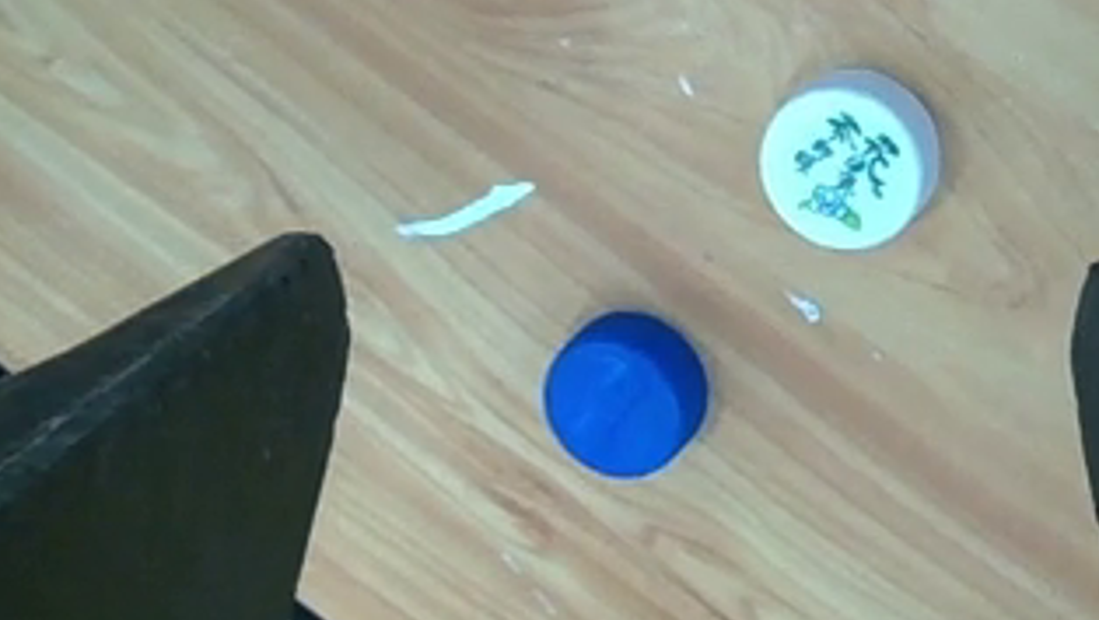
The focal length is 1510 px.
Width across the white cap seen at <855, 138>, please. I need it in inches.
approximately 1.2 inches

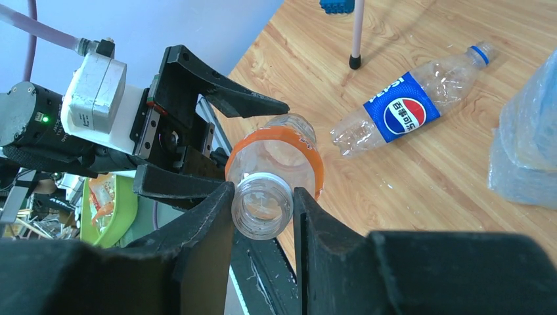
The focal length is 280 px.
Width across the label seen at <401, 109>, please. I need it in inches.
approximately 3.0 inches

